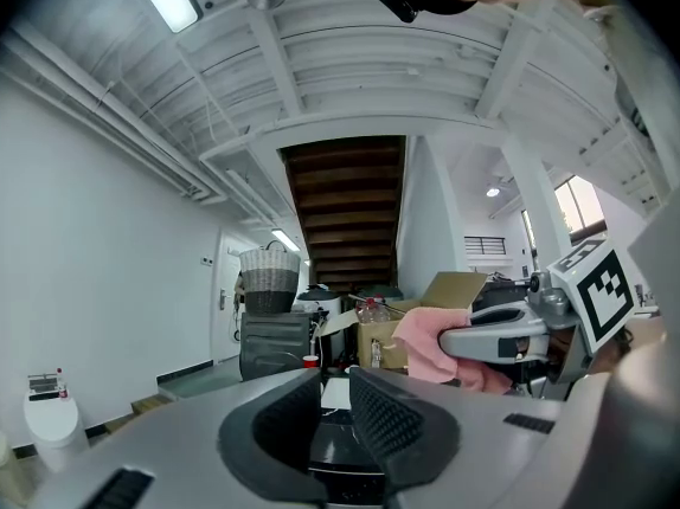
The width across the wicker basket works out to 36 cm.
